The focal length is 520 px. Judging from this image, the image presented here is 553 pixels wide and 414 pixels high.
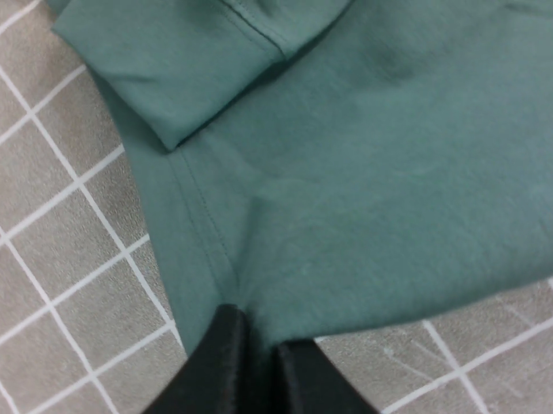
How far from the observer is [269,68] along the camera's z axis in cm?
17.8

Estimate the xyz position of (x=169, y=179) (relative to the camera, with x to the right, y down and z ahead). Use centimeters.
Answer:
(-3.6, -0.9, 17.6)

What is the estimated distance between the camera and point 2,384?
0.819 ft

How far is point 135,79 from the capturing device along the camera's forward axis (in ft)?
0.559

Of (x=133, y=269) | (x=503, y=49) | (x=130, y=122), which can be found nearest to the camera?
(x=503, y=49)

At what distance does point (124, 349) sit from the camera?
0.238 m

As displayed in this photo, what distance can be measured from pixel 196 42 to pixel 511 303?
15.5 centimetres

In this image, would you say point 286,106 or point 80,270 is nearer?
point 286,106

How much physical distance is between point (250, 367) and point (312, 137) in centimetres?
9.1

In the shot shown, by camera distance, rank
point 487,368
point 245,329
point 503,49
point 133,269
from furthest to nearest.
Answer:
point 133,269 > point 487,368 > point 503,49 > point 245,329

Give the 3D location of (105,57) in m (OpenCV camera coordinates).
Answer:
(-0.057, -0.050, 0.171)

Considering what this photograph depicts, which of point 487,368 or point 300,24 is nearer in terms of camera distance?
point 300,24

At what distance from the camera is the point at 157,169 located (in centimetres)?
17.7

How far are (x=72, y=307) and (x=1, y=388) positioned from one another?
0.059 metres

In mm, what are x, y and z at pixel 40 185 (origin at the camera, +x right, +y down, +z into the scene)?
(-111, -10, 240)

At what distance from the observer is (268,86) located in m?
0.177

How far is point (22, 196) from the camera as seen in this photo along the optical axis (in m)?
0.242

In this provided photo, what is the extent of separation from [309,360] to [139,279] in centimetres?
16.1

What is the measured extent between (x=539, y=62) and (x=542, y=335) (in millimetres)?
108

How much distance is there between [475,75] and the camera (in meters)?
0.164

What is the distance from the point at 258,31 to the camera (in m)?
0.169

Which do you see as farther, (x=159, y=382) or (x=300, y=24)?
(x=159, y=382)

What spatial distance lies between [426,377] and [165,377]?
11.4 cm
